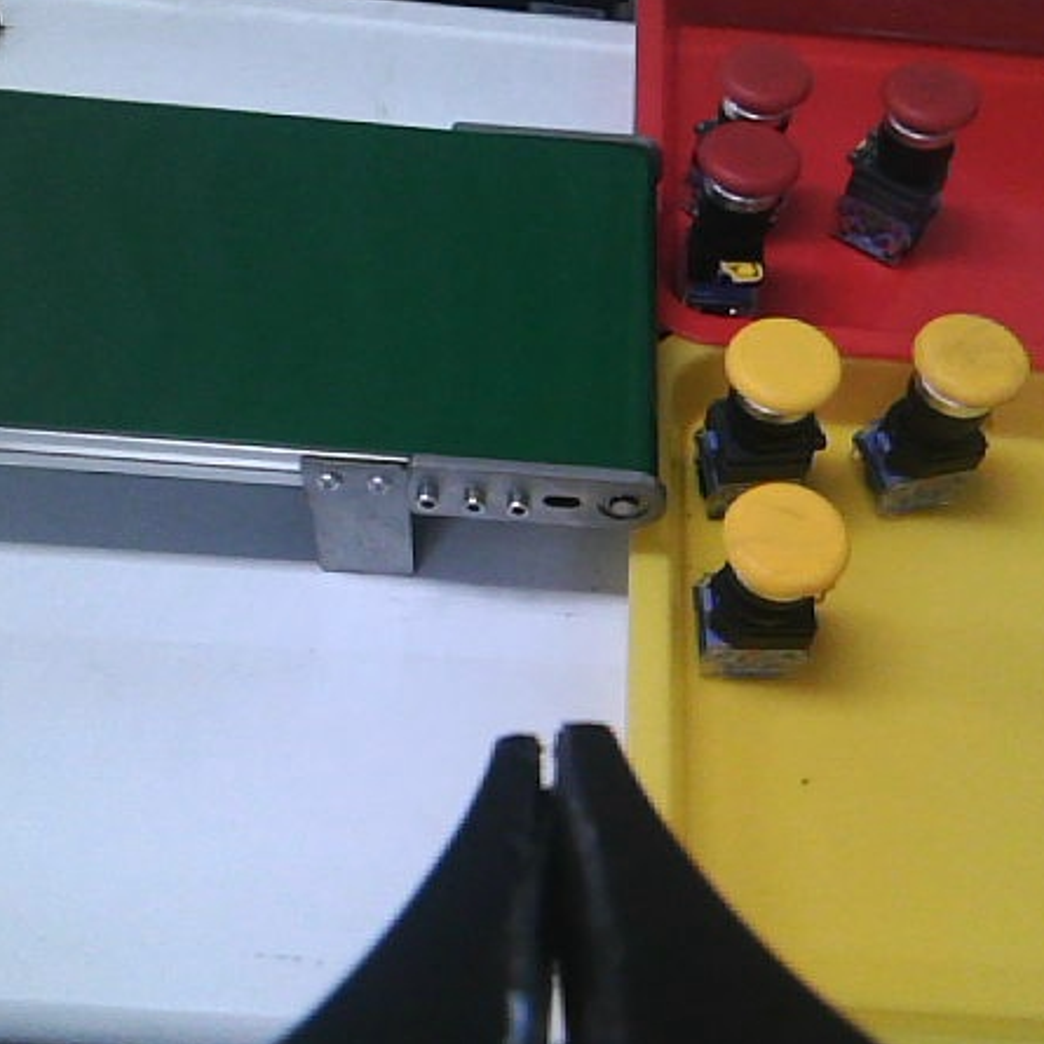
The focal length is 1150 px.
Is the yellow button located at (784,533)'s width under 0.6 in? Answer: no
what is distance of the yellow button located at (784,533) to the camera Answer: approximately 13.3 in
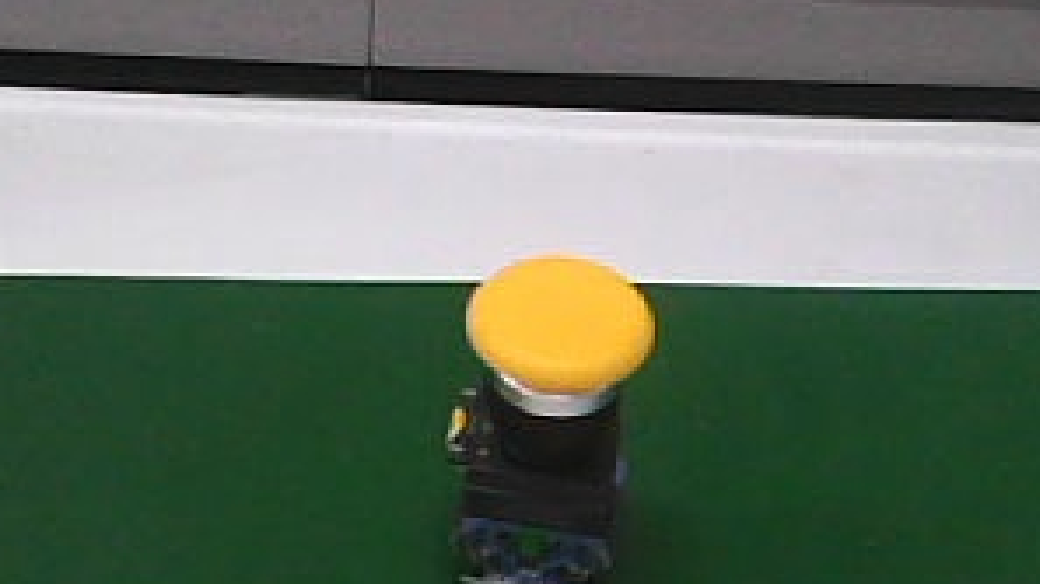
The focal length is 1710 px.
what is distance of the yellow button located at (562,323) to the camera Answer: approximately 13.3 in
